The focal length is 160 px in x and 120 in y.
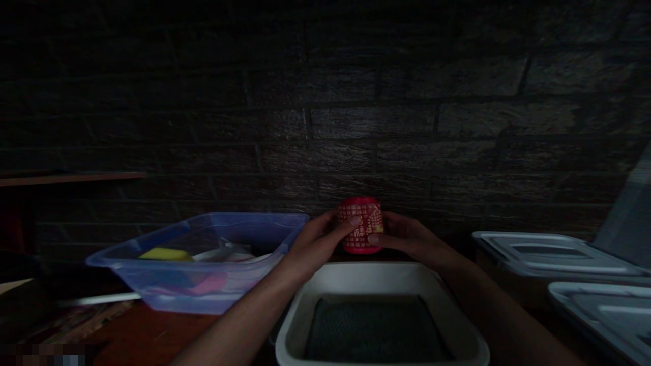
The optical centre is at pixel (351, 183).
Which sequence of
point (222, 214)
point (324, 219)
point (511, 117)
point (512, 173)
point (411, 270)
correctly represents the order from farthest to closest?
point (222, 214) → point (512, 173) → point (511, 117) → point (411, 270) → point (324, 219)

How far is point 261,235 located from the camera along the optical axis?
0.487 m

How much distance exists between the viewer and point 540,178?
408 mm

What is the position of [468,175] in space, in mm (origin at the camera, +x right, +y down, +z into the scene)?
(303, -29, 419)

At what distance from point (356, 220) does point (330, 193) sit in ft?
0.800

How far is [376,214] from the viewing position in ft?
0.796

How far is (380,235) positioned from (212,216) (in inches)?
19.98

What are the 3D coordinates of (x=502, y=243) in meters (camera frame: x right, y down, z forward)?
(0.354, 0.184, 0.379)

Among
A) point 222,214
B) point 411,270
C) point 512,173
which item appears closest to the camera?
point 411,270

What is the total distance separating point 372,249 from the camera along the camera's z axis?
0.779 feet

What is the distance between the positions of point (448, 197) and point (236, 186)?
0.610 meters

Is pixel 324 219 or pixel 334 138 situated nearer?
pixel 324 219

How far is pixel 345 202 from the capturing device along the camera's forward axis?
0.873 feet

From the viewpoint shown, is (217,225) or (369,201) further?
(217,225)

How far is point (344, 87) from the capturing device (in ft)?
1.221

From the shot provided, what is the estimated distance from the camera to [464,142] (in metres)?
0.392

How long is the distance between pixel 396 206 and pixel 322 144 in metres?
0.308

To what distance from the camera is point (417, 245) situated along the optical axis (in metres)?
0.220

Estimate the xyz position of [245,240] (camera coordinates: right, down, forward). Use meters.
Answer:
(-0.327, 0.227, 0.491)

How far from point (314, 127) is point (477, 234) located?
553 mm

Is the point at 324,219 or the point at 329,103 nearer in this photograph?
the point at 324,219

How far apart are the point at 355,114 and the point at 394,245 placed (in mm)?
379

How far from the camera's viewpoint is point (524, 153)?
39.1cm
